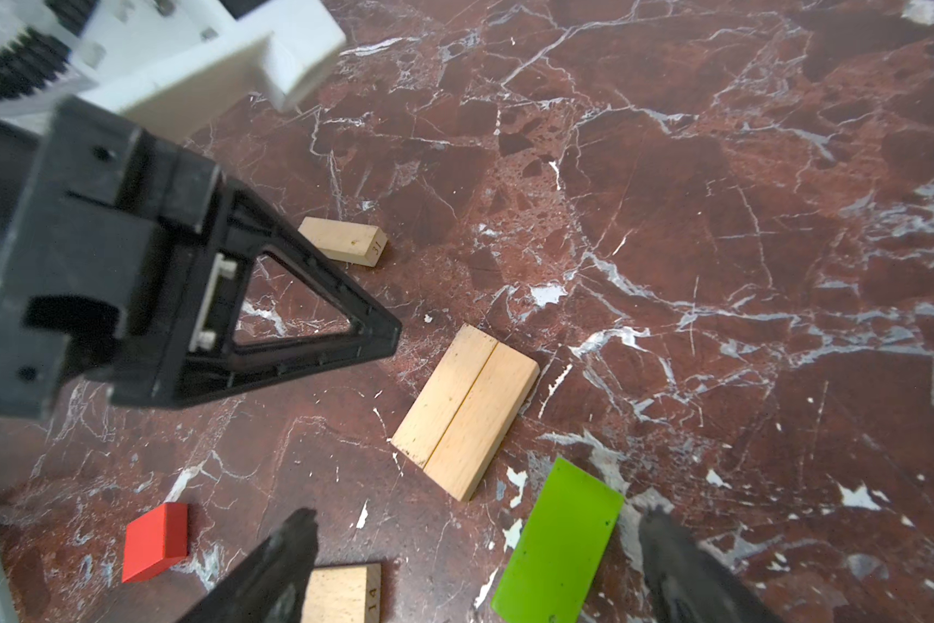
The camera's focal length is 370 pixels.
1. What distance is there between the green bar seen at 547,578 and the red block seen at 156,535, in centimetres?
roughly 23 cm
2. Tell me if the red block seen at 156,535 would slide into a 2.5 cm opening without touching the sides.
no
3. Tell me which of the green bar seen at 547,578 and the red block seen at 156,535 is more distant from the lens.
The red block lies farther out.
